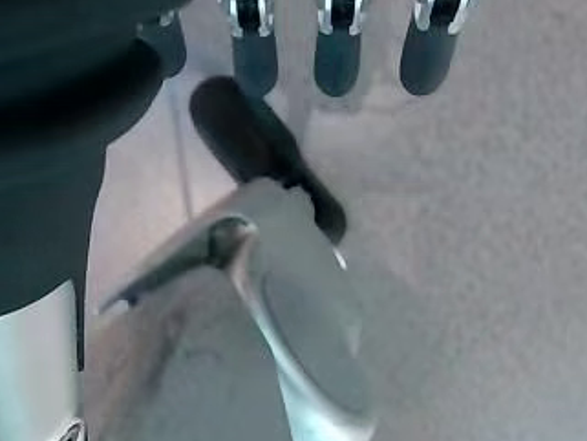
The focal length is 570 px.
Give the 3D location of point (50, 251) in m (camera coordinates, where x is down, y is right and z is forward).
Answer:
(0.004, -0.031, 0.074)

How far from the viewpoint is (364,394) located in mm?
176

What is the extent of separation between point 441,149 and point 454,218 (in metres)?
0.07

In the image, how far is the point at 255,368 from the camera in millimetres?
138

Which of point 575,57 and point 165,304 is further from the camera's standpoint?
point 575,57

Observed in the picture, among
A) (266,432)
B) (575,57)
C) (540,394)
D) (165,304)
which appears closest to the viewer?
(266,432)

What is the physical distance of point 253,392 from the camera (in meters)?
0.13

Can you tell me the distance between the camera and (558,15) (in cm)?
51.9

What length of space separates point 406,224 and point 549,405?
0.765ft

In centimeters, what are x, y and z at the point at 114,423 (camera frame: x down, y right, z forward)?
(3.9, -3.4, 11.1)

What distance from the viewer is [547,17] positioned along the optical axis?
0.52 meters

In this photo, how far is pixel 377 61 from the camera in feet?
1.74

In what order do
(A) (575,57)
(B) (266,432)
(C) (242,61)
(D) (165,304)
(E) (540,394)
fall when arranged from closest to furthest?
(B) (266,432), (D) (165,304), (C) (242,61), (A) (575,57), (E) (540,394)

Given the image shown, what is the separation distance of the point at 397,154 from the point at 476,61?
0.11 metres

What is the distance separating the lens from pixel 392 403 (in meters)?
0.59

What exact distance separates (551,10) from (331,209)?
0.859 ft

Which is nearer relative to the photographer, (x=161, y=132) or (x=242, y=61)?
(x=242, y=61)

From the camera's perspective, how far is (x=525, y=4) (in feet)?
1.70

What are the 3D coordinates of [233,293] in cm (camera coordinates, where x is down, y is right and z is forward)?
(2.0, -1.6, 15.5)

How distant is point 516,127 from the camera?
21.19 inches

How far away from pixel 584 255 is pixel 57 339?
56.9cm

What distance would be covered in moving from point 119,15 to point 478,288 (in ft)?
1.80

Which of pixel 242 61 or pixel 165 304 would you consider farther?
pixel 242 61
